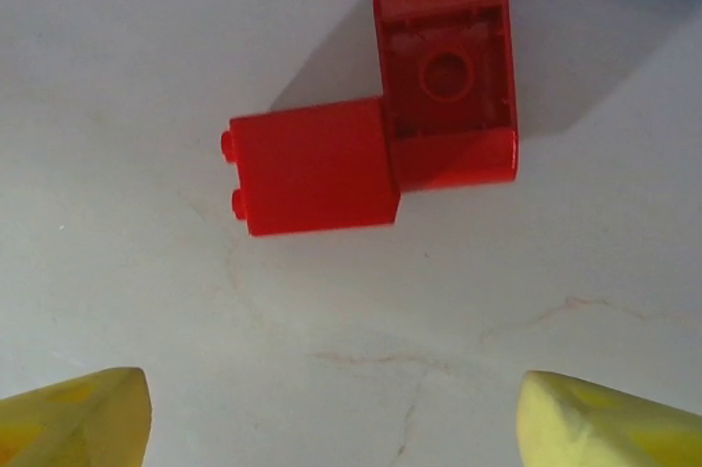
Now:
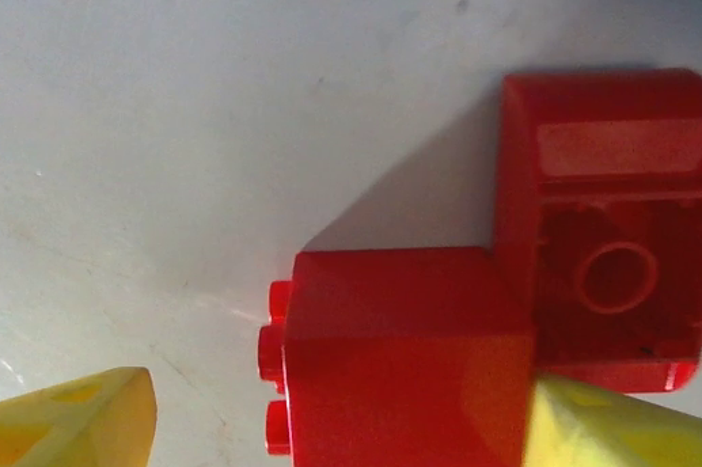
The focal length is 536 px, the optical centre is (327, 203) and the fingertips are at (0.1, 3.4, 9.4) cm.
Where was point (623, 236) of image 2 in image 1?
[448, 46]
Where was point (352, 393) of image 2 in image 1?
[273, 157]
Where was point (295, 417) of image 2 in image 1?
[242, 180]
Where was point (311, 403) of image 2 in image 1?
[250, 167]
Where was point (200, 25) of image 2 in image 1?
out of view
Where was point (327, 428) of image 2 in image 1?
[261, 184]
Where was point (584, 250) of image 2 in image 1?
[422, 57]
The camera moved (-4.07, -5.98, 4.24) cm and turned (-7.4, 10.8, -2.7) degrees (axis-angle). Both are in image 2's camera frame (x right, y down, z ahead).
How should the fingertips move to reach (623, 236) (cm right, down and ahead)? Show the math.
Match in image 1: (448, 46)
Lens distortion: small
Corrected for the turn = (448, 46) rotated by (7.4, -10.8, 2.7) degrees = (357, -24)
Disparity in x = 357 - 623 = -266 px
Pixels from centre = 357 - 327 = 30 px
Depth = (focal length * move right - pixels from centre * move ahead) / disparity = (536 * (-4.07) - 30 * 4.24) / (-266) = (-2181.52 - 127.2) / (-266) = -2308.72 / (-266) = 8.7 cm
Right of the camera = (x - centre x) * depth / focal length = (623 - 327) * 8.7 / 536 = 4.8 cm
Down from the camera = (y - centre y) * depth / focal length = (236 - 203) * 8.7 / 536 = 0.5 cm
Offset = (right, down, depth) - fingertips = (4.8, 0.5, 8.7) - (0.1, 3.4, 9.4) = (4.7, -2.9, -0.7) cm
Between the fingers? no
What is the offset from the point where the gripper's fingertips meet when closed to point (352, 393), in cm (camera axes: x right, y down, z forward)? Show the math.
Match in image 1: (273, 157)
Lens distortion: small
Corrected for the turn = (273, 157) rotated by (7.4, -10.8, 2.7) degrees = (169, 78)
Disparity in y = 78 - 393 = -315 px
Pixels from centre = 78 - 203 = -125 px
Depth = (focal length * move down - pixels from centre * move ahead) / disparity = (536 * (-5.98) - (-125) * 4.24) / (-315) = (-3205.28 - (-530)) / (-315) = -2675.28 / (-315) = 8.5 cm
Right of the camera = (x - centre x) * depth / focal length = (352 - 327) * 8.5 / 536 = 0.4 cm
Down from the camera = (y - centre y) * depth / focal length = (393 - 203) * 8.5 / 536 = 3.0 cm
Offset = (right, down, depth) - fingertips = (0.4, 3.0, 8.5) - (0.1, 3.4, 9.4) = (0.3, -0.4, -0.9) cm
Between the fingers? yes
